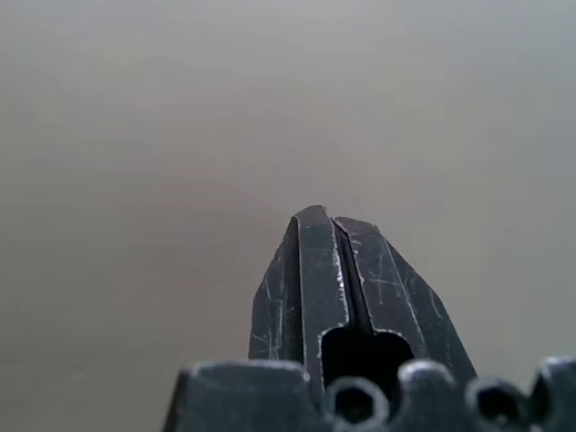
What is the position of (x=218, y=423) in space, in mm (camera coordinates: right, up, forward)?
(-10, -29, 62)

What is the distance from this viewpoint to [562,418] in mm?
63

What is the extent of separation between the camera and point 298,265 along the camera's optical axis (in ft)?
0.25

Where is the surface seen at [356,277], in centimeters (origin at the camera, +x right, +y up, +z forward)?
(1.1, -1.0, 7.2)

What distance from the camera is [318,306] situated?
6.7 cm

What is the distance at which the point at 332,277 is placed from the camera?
0.234 feet

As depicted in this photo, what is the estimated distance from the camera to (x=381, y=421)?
0.07 metres

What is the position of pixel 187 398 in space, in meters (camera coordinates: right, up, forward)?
(-0.015, -0.027, 0.066)

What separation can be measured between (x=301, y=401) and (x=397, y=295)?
0.02 m

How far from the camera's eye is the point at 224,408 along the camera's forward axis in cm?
6.5

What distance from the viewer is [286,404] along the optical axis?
0.07m

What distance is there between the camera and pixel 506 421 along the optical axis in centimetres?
6.7

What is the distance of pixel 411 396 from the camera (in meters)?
0.07
